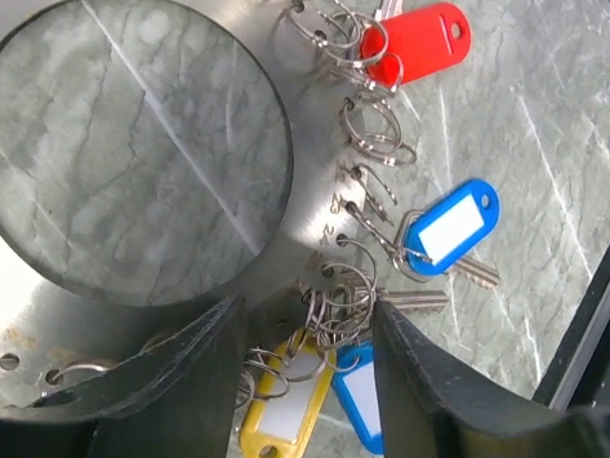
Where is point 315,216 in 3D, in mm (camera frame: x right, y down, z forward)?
(4, -4, 168)

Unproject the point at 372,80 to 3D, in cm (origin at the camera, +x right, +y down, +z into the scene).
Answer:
(2.3, -5.1, 17.4)

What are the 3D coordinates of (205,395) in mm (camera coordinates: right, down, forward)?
(-20, 34, 103)

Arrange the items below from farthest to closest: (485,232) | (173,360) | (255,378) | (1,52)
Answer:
(485,232)
(255,378)
(1,52)
(173,360)

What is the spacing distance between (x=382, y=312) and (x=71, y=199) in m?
0.090

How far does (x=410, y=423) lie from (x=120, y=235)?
100mm

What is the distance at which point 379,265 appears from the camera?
18.0 cm

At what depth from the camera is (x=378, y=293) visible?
0.590 feet

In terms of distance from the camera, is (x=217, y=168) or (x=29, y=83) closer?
(x=29, y=83)

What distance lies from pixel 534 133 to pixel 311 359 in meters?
0.131

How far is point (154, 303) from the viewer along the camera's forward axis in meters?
0.150

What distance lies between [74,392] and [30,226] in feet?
0.237

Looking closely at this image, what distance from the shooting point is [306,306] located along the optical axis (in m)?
0.168

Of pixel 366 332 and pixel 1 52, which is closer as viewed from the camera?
pixel 1 52

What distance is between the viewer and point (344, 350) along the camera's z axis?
0.172 metres

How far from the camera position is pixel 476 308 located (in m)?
0.199

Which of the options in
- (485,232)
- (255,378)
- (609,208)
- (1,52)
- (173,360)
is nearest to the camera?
(173,360)

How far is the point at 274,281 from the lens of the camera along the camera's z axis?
0.164 metres

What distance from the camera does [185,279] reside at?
0.504 ft

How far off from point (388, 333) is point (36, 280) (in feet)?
0.312

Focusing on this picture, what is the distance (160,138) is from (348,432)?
0.119 meters

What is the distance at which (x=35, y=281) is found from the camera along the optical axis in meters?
0.138

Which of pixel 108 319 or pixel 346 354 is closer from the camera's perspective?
pixel 108 319
